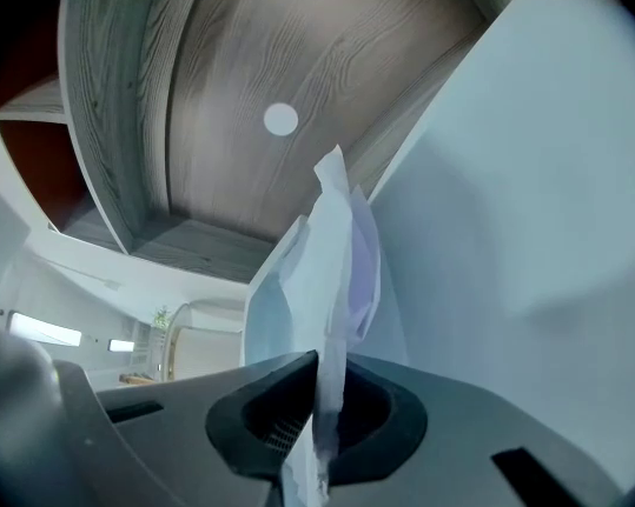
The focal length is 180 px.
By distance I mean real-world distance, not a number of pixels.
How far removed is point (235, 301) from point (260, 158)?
0.975 metres

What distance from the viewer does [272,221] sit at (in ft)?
1.345

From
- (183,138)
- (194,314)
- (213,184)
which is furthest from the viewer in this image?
(194,314)

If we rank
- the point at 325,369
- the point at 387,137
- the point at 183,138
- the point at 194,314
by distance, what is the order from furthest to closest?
the point at 194,314 > the point at 183,138 > the point at 387,137 > the point at 325,369

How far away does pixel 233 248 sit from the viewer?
42.2 cm

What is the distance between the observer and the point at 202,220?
0.392m

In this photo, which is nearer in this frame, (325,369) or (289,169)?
(325,369)

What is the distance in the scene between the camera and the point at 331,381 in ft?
0.285

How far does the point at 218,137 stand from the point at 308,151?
0.141 metres

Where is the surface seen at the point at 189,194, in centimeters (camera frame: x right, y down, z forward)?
(-26.5, -12.5, 32.2)

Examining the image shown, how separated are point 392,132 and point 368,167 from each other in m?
0.054

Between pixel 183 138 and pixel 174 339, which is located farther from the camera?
pixel 174 339

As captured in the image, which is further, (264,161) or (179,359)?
(179,359)

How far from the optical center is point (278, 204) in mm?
363

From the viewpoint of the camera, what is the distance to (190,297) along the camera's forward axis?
0.962 m

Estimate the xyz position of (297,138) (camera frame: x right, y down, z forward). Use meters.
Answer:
(-0.031, -0.174, 0.247)

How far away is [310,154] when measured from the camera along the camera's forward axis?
270 millimetres

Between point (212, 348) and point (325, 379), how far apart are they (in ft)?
2.889

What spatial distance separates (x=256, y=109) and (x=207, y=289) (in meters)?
0.909

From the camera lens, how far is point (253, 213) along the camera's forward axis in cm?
38.5

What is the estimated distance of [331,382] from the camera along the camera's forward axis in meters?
0.087

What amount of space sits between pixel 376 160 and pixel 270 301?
257 mm

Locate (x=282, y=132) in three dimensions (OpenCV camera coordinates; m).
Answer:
(-0.053, -0.179, 0.237)
